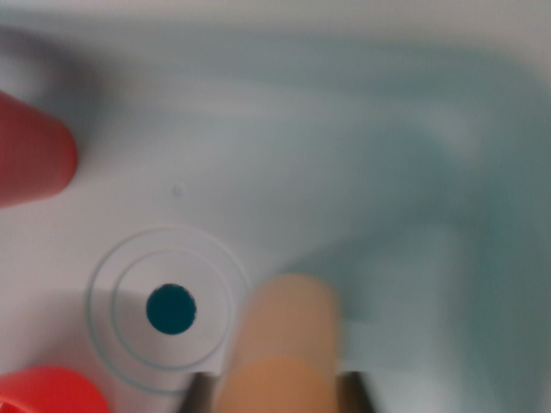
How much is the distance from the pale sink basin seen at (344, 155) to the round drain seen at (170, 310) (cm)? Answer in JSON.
{"result_cm": 8.1}
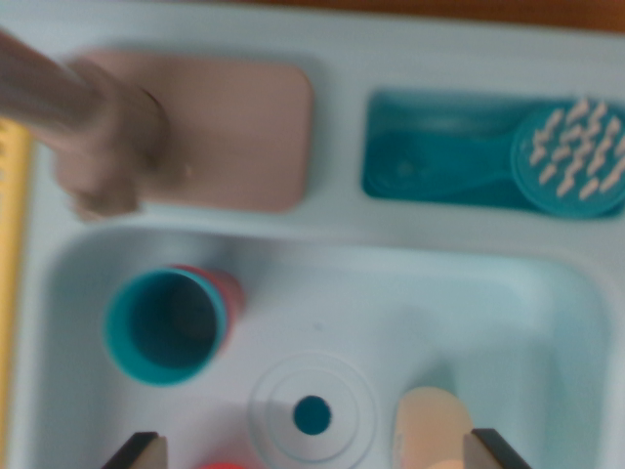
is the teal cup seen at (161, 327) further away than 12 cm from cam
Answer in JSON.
{"result": true}
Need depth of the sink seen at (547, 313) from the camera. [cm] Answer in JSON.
{"result_cm": 25.7}
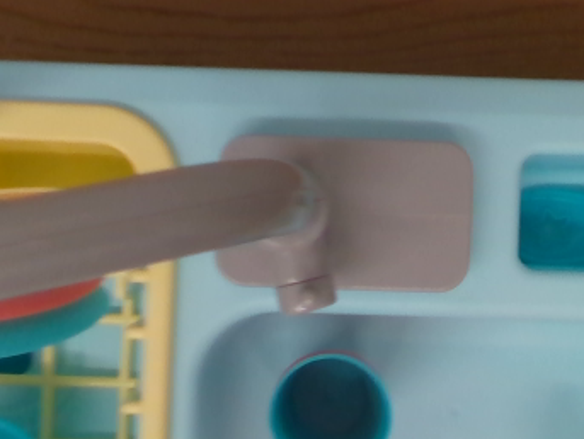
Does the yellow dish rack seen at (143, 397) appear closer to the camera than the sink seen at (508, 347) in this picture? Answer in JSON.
{"result": true}
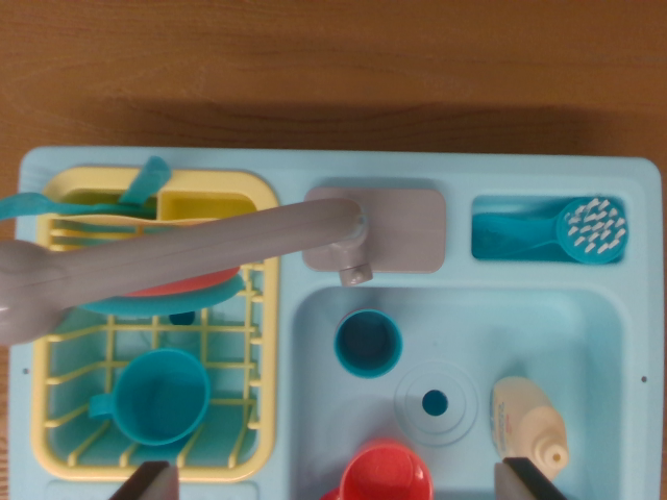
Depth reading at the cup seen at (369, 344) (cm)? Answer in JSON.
{"result_cm": 43.1}
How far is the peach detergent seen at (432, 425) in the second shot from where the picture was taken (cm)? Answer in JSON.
{"result_cm": 22.8}
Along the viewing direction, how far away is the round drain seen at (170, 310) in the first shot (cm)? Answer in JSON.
{"result_cm": 18.6}
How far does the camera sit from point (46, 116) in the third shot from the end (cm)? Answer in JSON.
{"result_cm": 13.8}
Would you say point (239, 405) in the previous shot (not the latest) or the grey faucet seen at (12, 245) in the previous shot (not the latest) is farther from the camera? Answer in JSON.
{"result": "point (239, 405) in the previous shot (not the latest)"}
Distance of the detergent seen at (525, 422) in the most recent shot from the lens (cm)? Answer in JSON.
{"result_cm": 36.8}
